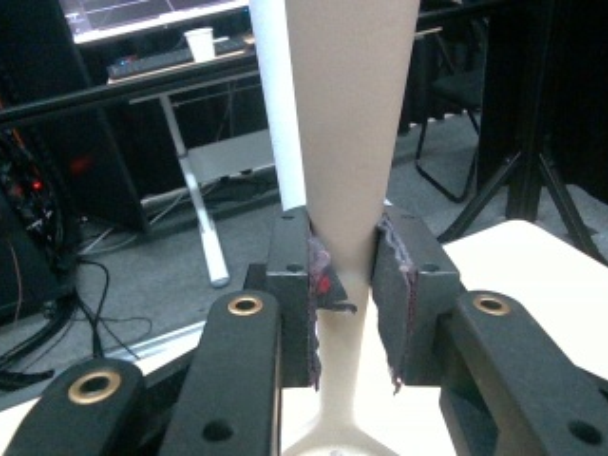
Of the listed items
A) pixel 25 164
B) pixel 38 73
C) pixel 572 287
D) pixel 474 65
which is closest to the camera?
pixel 572 287

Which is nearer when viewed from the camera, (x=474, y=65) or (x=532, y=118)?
(x=532, y=118)

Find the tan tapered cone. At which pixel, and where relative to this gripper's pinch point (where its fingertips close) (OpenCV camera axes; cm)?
[346, 122], offset (-0.3, -2.1, -3.6)

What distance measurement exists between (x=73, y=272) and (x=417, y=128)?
1.998m

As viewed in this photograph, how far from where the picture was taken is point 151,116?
178.3cm

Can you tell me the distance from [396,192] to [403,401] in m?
1.629

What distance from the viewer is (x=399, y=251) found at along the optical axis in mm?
86

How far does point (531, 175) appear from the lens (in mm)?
1520

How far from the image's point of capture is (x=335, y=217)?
3.60 inches

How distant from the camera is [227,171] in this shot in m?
1.642

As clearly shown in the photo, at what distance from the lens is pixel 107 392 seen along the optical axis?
57mm

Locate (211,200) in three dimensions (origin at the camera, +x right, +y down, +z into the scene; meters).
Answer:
(-0.444, -0.133, 1.997)

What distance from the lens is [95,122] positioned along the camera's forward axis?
4.975ft

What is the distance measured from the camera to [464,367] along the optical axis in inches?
2.83

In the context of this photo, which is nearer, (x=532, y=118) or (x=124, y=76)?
(x=124, y=76)

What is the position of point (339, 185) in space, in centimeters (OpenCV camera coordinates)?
(0.7, -0.9, 8.5)

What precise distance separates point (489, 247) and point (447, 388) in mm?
547

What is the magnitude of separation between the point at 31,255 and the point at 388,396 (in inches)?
51.26
